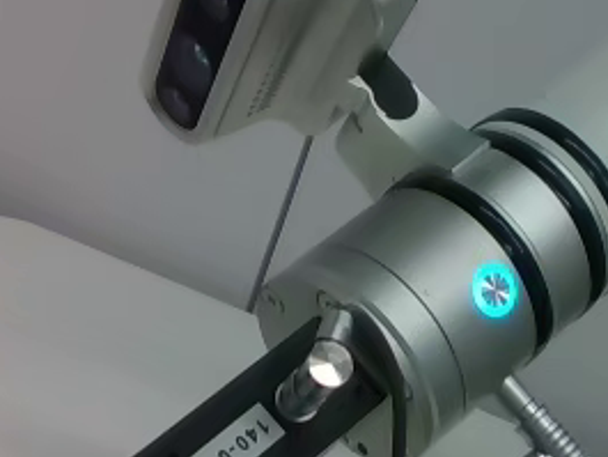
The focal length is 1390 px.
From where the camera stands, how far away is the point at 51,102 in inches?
34.28

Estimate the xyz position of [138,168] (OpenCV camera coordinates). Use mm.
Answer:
(-98, -35, 866)

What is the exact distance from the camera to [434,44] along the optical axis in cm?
81.3

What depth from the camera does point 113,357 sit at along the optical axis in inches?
27.59

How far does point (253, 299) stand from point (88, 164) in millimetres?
127

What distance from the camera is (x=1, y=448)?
21.97 inches

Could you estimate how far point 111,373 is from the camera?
2.225 ft

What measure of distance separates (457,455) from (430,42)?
9.51 inches

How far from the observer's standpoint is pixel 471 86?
2.661 feet

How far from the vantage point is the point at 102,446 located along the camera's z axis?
591 mm

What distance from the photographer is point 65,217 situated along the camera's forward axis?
0.881 metres

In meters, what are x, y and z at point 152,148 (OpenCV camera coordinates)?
(-0.089, -0.047, 0.861)

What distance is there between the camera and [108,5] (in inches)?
33.57

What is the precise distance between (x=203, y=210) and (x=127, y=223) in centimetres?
4.9

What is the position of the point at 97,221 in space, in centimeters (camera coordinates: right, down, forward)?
(-12.5, -0.3, 87.7)
